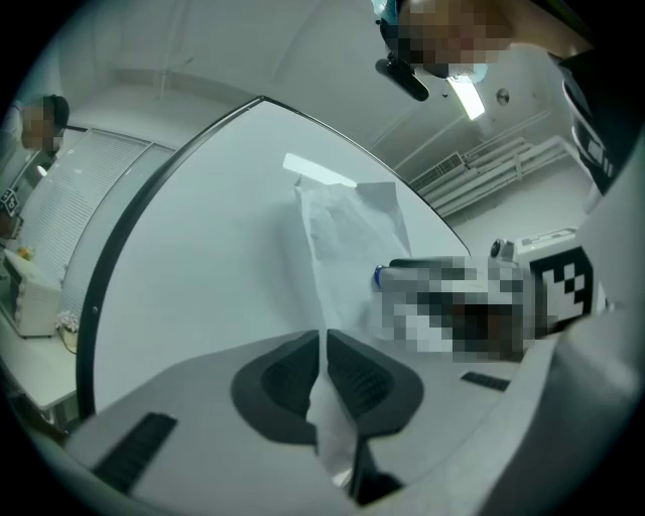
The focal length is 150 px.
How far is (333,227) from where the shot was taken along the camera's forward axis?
172 millimetres

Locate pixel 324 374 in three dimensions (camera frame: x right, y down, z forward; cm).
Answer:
(0.1, 10.7, 12.0)

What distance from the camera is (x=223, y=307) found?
9.4 centimetres

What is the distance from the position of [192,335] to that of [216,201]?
11.2cm

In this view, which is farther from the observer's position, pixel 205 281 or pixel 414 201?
pixel 414 201

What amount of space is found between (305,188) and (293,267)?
0.098 meters

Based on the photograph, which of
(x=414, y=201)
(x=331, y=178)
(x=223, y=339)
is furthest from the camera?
(x=414, y=201)

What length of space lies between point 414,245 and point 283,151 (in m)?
0.291

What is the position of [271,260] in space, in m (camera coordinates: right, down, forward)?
(-0.044, 0.002, 0.126)

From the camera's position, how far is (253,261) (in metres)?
0.117

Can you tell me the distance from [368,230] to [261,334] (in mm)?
178

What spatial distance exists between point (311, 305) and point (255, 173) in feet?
0.506

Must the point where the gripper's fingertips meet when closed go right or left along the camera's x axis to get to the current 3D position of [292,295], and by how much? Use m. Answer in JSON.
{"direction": "left", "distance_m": 0.034}

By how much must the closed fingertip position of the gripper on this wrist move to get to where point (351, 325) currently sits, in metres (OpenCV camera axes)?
(0.020, 0.014, 0.034)

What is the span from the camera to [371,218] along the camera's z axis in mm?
220

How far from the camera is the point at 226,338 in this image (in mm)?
87

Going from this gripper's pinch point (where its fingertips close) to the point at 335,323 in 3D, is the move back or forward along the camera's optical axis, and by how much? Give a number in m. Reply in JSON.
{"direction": "forward", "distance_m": 0.022}

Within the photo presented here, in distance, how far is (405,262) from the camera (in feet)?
0.558

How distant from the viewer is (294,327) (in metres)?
0.115

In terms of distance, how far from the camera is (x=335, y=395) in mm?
106

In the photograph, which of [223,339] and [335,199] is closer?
[223,339]

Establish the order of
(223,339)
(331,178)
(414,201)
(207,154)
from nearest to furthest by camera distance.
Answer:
1. (223,339)
2. (207,154)
3. (331,178)
4. (414,201)

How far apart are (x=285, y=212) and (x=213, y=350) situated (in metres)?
0.136

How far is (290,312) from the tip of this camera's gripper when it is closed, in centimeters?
3.6

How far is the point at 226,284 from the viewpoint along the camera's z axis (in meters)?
0.101

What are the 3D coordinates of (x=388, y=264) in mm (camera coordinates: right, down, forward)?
(92, 9, 205)

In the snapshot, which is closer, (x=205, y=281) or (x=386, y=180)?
(x=205, y=281)
